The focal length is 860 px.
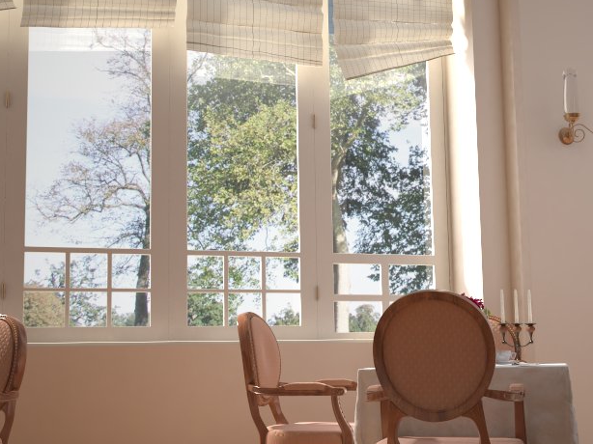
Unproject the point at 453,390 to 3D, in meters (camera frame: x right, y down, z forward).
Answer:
(0.49, 0.52, 2.63)

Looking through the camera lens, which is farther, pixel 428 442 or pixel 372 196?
pixel 372 196

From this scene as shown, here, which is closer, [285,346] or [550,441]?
[550,441]

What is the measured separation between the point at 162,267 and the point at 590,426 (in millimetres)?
2492

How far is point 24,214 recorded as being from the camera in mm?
4431

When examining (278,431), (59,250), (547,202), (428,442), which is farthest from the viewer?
(547,202)

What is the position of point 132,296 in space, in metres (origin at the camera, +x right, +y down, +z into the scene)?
(-0.86, 0.40, 4.53)

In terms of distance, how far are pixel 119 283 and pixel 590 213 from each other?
8.70 ft

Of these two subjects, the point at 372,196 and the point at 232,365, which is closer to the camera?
the point at 232,365

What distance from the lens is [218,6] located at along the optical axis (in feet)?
15.4

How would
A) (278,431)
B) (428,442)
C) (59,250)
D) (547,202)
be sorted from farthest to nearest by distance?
(547,202)
(59,250)
(278,431)
(428,442)

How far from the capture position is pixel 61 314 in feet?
14.5

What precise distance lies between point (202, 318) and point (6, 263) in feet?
3.41

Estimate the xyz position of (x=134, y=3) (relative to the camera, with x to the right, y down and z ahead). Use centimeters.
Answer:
(-84, -114, 454)

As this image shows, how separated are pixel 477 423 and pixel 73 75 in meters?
3.02

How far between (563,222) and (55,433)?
2932mm

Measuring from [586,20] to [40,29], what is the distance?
3086mm

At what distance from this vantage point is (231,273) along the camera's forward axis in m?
4.70

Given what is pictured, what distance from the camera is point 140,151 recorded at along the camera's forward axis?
15.3 feet

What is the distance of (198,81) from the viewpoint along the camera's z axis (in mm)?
4825

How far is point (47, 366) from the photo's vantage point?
13.8ft

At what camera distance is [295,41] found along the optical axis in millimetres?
4819

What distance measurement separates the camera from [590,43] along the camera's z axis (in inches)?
197
